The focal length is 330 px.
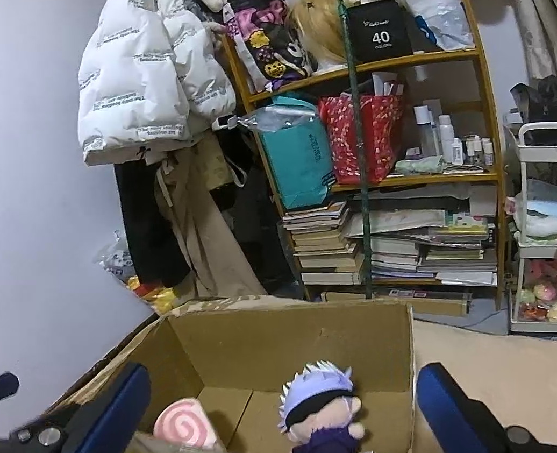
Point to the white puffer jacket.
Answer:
[145,70]

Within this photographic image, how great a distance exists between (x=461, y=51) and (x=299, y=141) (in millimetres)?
495

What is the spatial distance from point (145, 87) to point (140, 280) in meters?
0.66

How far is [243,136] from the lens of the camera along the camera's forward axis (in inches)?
46.24

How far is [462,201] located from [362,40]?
0.53m

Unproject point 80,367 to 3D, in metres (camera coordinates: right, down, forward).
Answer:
(-0.773, 0.513, 1.031)

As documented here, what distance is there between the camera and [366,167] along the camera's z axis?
86.2cm

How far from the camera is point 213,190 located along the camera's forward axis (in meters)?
1.09

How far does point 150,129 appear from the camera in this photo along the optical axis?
74.3 centimetres

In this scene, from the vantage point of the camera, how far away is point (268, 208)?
3.839 ft

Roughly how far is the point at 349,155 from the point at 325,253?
32.6 centimetres

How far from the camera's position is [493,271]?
823 millimetres

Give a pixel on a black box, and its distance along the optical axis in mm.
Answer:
[380, 30], 719 mm

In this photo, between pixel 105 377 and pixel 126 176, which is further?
pixel 126 176

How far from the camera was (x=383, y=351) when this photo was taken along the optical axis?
0.26m

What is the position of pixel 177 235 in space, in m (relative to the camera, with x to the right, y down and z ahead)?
(-0.341, 0.026, 1.085)

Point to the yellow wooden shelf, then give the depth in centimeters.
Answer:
(393, 63), 73.3 centimeters

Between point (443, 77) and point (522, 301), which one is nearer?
point (522, 301)

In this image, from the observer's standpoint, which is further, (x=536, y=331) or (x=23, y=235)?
(x=23, y=235)

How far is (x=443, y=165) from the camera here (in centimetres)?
81.7
